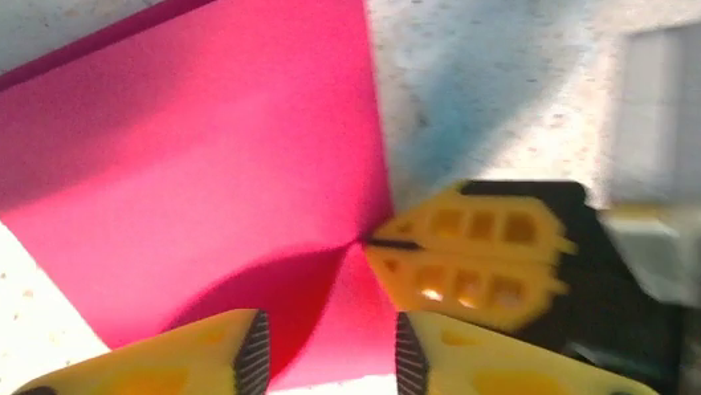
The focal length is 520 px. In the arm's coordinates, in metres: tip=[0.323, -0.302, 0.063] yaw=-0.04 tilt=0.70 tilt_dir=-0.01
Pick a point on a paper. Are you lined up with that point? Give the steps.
Paper: at (194, 133)
Spot straight below the gripper: (198, 212)
Error right in the picture ≈ 0.001 m
Error up in the picture ≈ 0.022 m
Picture right, in the arm's axes = (cos(yaw), sin(yaw)) = (cos(-0.04), sin(-0.04)) = (0.999, -0.040)
Picture up, in the arm's axes = (-sin(yaw), cos(yaw)) = (0.040, 0.999)
Move = error right * picture right + error up * picture up = 0.001 * (0.999, -0.040) + 0.022 * (0.040, 0.999) = (0.002, 0.022) m
Target = tip + move = (0.323, -0.302) + (0.002, 0.022) = (0.325, -0.280) m
Distance to move = sqrt(0.002^2 + 0.022^2) = 0.022 m
Lined up (within 0.02 m)? 0.022 >= 0.02, so no
